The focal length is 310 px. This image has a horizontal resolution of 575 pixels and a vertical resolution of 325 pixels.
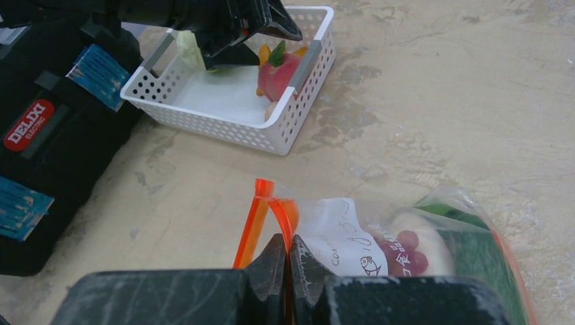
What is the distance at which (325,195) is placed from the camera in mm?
379

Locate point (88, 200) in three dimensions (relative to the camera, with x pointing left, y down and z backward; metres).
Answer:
(0.333, 0.064, -0.517)

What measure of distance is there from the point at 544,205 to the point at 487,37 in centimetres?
24.4

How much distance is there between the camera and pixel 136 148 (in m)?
0.542

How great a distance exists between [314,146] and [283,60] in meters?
0.123

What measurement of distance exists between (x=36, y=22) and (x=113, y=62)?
26.7 cm

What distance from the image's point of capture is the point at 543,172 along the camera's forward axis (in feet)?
1.017

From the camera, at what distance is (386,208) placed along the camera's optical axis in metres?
0.342

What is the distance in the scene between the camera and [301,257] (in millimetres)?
104

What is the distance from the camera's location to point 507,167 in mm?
324

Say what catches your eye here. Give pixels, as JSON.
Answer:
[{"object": "clear floppy bag", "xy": [334, 238]}, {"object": "thin orange-red zipper strip", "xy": [259, 217]}]

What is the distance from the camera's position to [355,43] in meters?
0.490

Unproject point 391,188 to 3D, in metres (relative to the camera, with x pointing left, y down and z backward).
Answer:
(-0.121, 0.030, -0.355)

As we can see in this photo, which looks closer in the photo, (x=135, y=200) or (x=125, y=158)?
(x=135, y=200)

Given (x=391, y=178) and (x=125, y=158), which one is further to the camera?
(x=125, y=158)

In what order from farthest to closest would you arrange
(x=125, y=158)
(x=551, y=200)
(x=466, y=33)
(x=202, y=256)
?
(x=125, y=158)
(x=466, y=33)
(x=202, y=256)
(x=551, y=200)

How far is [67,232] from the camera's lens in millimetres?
498

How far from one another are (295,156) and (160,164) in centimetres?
23.1
